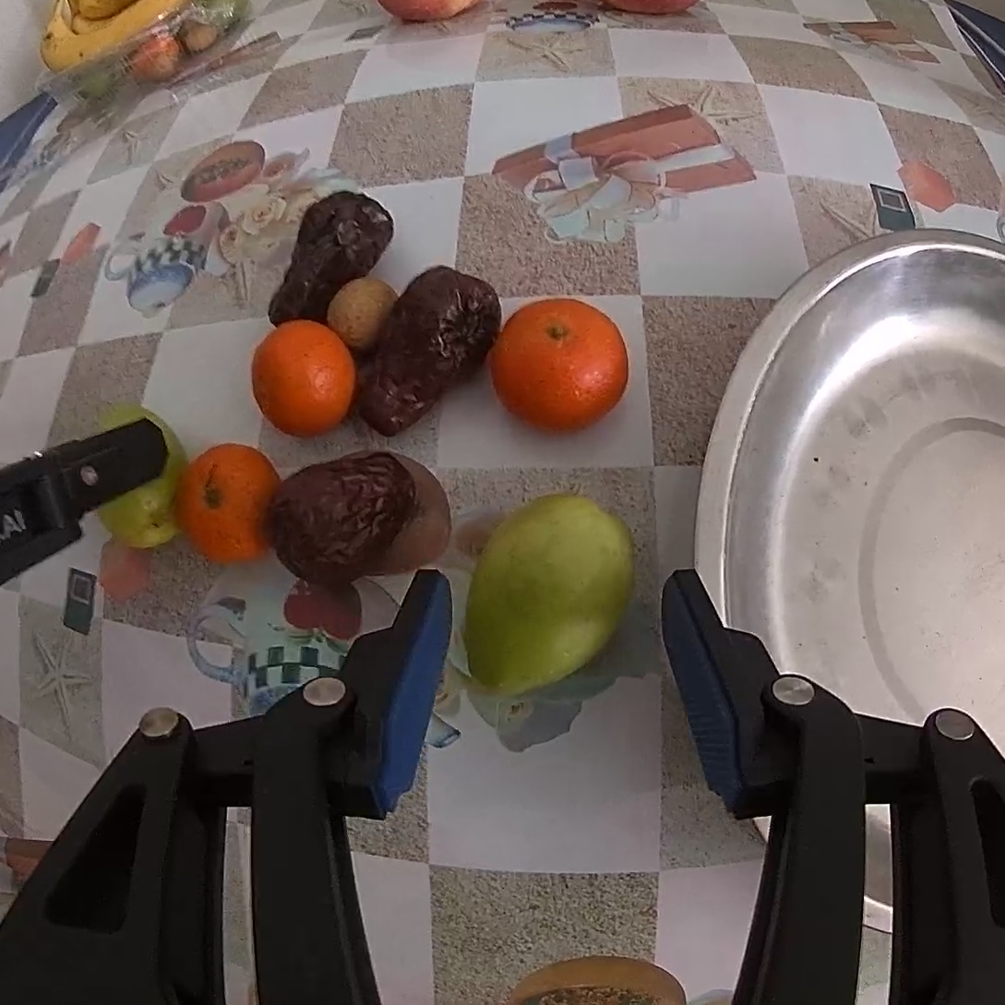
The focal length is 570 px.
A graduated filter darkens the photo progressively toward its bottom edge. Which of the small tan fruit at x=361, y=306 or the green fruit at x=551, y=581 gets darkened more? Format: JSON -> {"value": "the green fruit"}
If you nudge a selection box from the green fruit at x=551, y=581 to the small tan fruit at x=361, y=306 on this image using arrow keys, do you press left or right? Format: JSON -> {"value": "left"}
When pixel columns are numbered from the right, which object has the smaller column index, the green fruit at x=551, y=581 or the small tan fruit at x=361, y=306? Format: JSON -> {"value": "the green fruit"}
